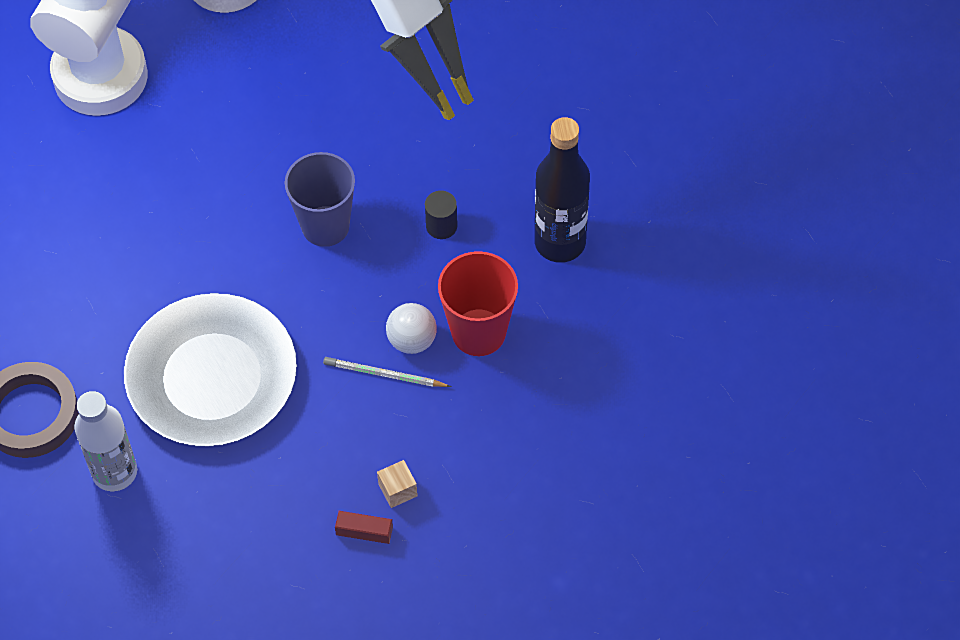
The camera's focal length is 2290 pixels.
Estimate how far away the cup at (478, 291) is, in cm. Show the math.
True span ≈ 11.5 cm
Edges: (467, 253), (497, 349)
Apparent span = √((497 − 467)² + (349 − 253)²) = 101 px
Distance = focal length × true span ÷ apparent span = 2290 × 11.5 ÷ 101 = 260.7 cm
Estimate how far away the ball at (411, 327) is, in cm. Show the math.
True span ≈ 5.6 cm
Edges: (411, 303), (411, 353)
Apparent span = 353 − 303 = 50 px
Distance = focal length × true span ÷ apparent span = 2290 × 5.6 ÷ 50 = 256.5 cm
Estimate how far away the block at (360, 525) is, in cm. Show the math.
True span ≈ 5.9 cm
Edges: (336, 522), (391, 531)
Apparent span = √((391 − 336)² + (531 − 522)²) = 56 px
Distance = focal length × true span ÷ apparent span = 2290 × 5.9 ÷ 56 = 241.3 cm
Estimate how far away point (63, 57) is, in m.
2.738
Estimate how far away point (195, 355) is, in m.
2.575
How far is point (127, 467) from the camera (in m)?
2.472
